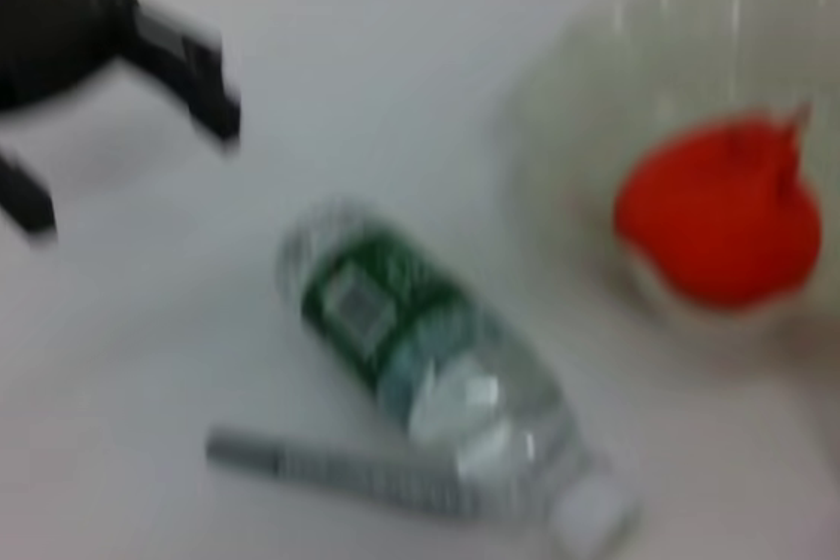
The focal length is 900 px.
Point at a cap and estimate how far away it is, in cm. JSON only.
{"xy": [590, 517], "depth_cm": 29.8}
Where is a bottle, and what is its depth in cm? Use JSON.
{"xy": [468, 387], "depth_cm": 32.4}
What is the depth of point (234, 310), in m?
0.429
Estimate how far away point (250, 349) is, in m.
0.414
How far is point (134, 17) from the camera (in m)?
0.332
